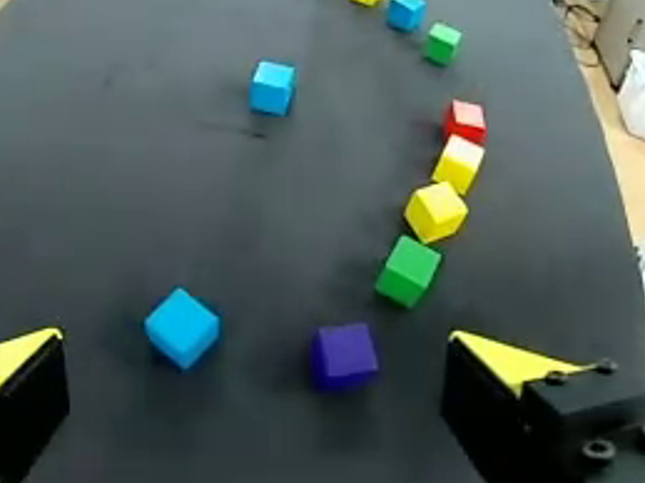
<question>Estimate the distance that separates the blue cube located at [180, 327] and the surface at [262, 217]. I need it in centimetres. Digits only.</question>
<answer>11.6</answer>
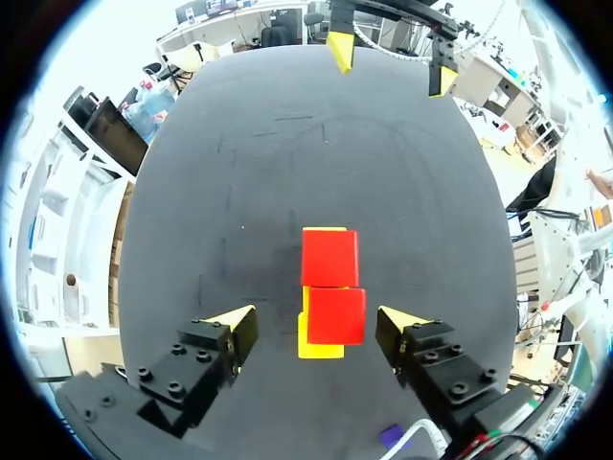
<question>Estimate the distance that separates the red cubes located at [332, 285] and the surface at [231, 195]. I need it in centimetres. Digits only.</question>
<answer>20.1</answer>
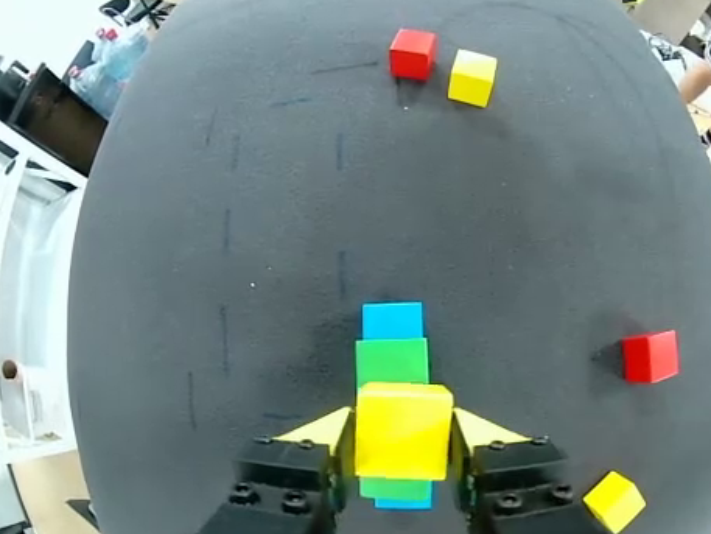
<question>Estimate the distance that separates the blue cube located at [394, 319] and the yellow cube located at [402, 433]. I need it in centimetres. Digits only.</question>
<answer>7.4</answer>
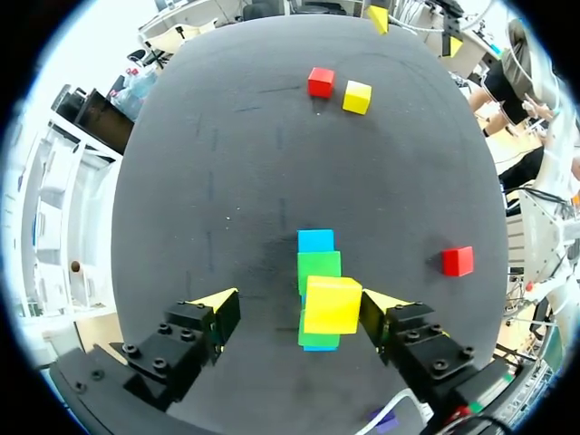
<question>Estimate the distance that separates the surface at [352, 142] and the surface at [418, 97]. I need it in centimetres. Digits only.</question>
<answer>17.4</answer>
